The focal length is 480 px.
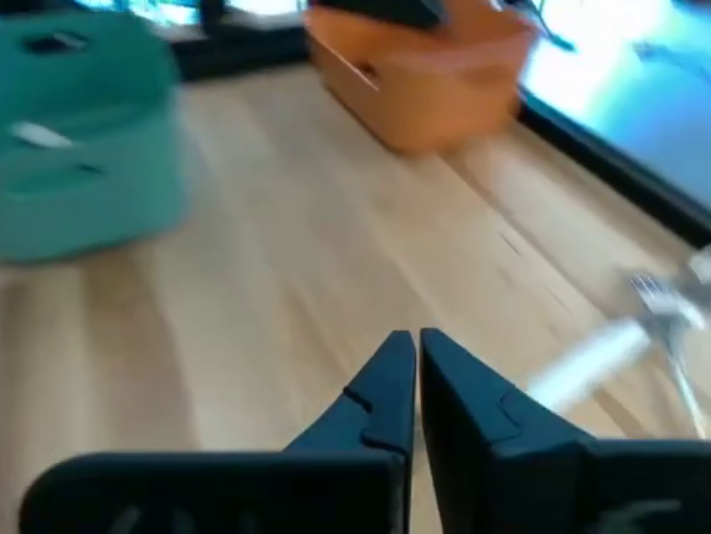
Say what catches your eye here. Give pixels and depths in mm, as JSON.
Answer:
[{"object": "white-handled fork", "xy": [622, 344], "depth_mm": 249}]

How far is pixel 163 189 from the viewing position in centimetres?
29.3

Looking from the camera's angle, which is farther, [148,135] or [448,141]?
[448,141]

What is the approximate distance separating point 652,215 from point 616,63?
2.829 m

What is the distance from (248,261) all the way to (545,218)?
20.4 centimetres

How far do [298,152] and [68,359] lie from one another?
0.731ft

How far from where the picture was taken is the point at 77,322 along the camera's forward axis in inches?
10.51

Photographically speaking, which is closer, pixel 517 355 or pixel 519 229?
pixel 517 355

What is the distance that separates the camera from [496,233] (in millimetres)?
319

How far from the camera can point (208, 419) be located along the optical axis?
0.226m

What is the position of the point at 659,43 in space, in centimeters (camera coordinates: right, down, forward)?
(180.9, -132.6, 276.9)

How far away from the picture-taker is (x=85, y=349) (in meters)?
0.254

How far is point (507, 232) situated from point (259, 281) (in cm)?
16.5

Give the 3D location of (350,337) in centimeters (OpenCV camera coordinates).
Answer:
(-0.3, 3.8, 25.9)

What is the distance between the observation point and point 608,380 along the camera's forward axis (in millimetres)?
240

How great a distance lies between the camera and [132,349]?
10.01 inches

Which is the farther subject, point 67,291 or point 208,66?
point 208,66

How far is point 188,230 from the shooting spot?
1.055 ft
